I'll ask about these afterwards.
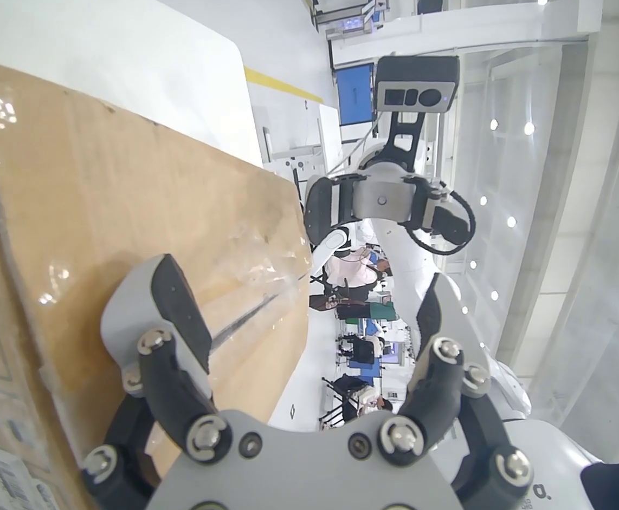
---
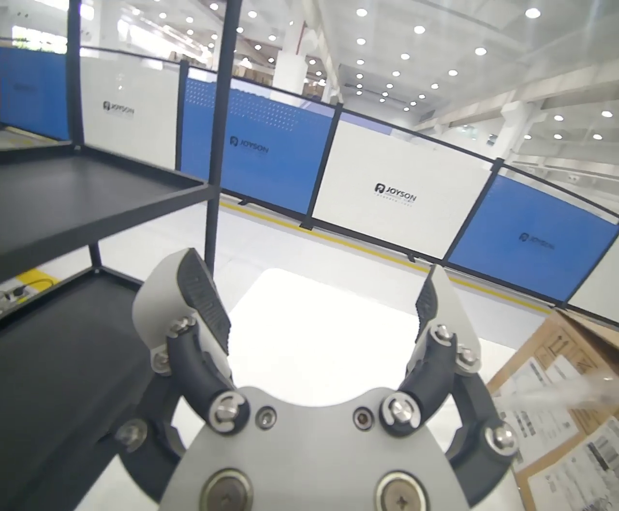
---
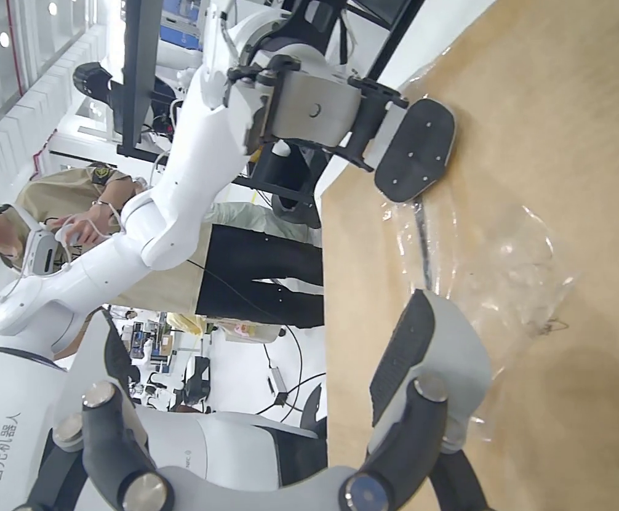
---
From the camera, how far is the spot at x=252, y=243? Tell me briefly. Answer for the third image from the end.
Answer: Depth: 0.230 m.
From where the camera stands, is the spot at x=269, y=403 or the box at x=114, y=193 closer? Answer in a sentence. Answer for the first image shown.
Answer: The box at x=114, y=193 is closer.
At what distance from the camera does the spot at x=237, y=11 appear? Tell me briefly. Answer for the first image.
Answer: Close to 1.988 m.
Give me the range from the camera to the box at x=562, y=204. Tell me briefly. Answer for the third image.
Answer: Maybe 0.133 m.
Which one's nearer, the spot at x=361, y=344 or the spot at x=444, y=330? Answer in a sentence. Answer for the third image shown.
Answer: Pretty sure it's the spot at x=444, y=330.
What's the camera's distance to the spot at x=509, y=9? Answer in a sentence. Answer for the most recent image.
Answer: Its depth is about 0.165 m.
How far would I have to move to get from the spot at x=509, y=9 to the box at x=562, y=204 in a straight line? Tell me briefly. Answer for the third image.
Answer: Estimated: 0.114 m.
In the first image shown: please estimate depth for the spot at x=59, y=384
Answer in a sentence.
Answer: I'd say 0.076 m.
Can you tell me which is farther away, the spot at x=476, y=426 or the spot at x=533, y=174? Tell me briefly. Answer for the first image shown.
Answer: Probably the spot at x=533, y=174.
